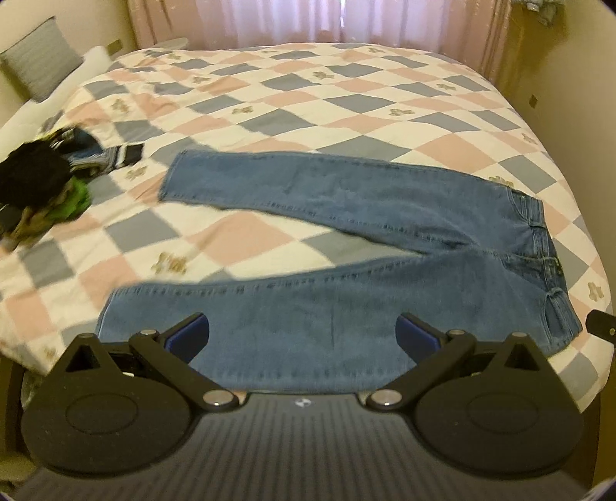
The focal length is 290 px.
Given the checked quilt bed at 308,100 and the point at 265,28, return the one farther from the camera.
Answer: point at 265,28
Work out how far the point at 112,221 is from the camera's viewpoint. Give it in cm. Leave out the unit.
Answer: 56.5
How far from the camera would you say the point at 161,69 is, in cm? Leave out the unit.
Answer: 94.2
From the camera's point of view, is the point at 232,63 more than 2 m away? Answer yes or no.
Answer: no
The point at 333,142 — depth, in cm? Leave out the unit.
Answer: 67.4
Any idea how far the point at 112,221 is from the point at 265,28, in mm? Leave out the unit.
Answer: 1633
